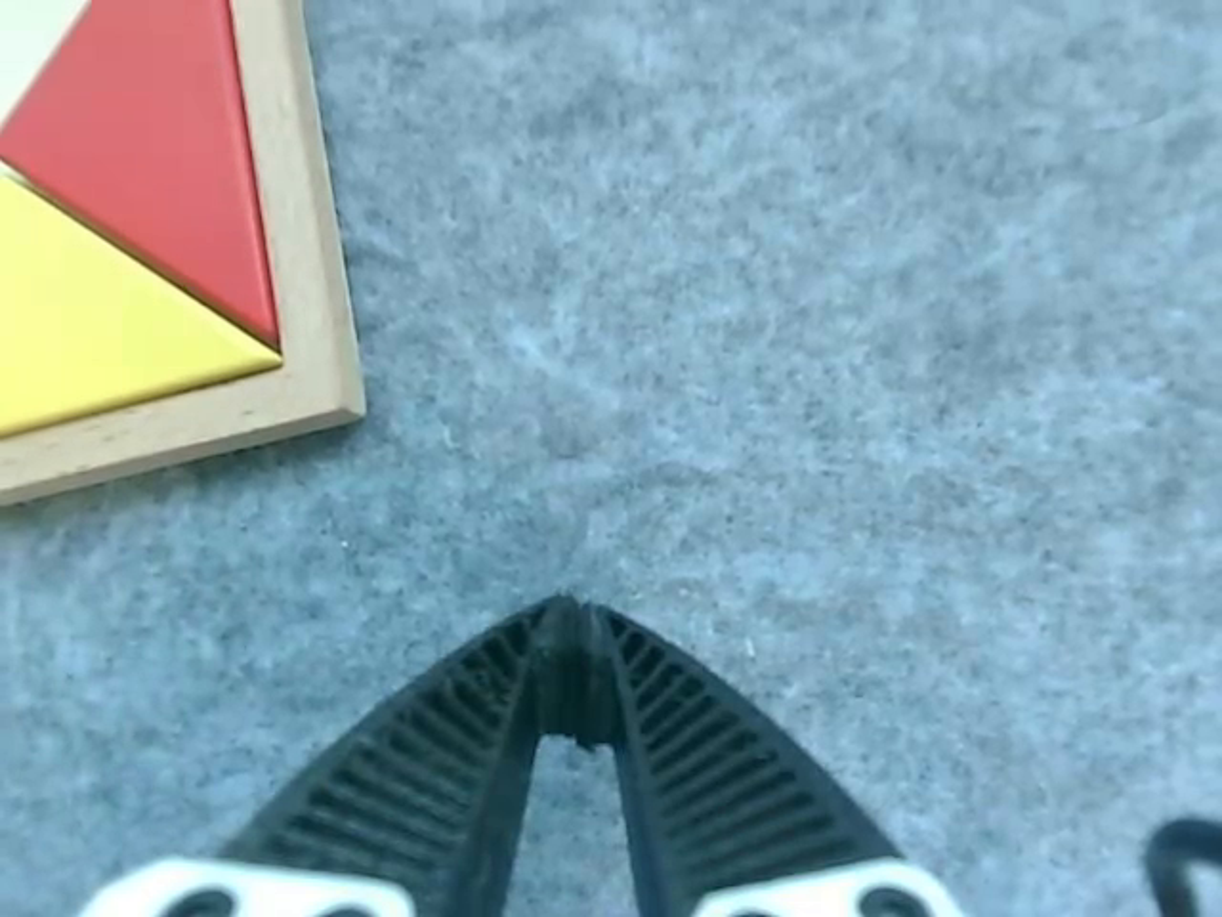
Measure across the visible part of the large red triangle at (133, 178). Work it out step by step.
Physical size ≈ 3.8 cm
Opposite edges: (42, 192), (250, 162)
Apparent size = sqrt((250 - 42)^2 + (192 - 162)^2) = 210 px
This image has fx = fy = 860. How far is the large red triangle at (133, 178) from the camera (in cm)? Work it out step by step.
Depth = focal length * physical size / apparent size = 860 * 3.8 / 210 = 15.6 cm
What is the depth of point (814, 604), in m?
0.131
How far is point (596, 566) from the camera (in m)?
0.137
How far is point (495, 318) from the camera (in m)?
0.144
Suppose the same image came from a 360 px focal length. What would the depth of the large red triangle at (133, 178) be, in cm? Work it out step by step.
Depth = focal length * physical size / apparent size = 360 * 3.8 / 210 = 6.5 cm
